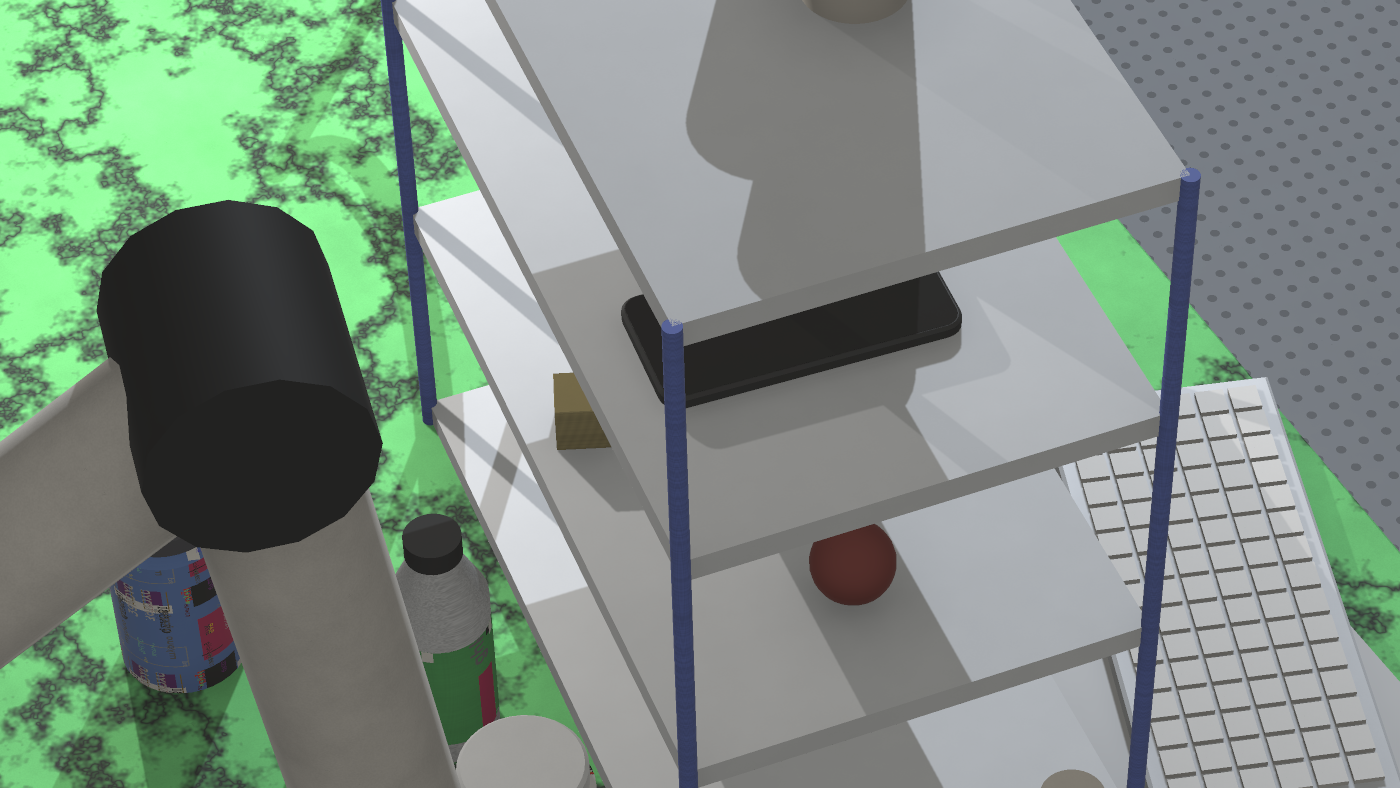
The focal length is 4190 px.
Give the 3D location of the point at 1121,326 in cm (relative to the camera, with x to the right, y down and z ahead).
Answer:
(24.2, -3.9, 240.8)

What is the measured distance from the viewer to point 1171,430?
6.332 feet

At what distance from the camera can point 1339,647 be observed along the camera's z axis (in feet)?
7.275

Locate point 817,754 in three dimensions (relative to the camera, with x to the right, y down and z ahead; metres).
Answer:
(0.061, 0.188, 2.179)

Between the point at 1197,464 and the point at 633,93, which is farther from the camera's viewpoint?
the point at 1197,464

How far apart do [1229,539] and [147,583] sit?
0.583 m

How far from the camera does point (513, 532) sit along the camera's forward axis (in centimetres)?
228.9

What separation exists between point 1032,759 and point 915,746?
0.200ft

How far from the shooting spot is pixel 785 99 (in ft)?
6.091

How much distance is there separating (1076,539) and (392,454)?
0.453 meters

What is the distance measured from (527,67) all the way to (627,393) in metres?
0.164

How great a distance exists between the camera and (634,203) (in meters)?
1.813

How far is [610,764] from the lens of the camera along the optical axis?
7.142 ft

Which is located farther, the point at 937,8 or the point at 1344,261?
the point at 1344,261

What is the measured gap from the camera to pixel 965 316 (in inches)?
77.68

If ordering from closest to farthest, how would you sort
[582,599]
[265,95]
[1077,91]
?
[1077,91] < [582,599] < [265,95]

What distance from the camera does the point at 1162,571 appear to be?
200.4cm
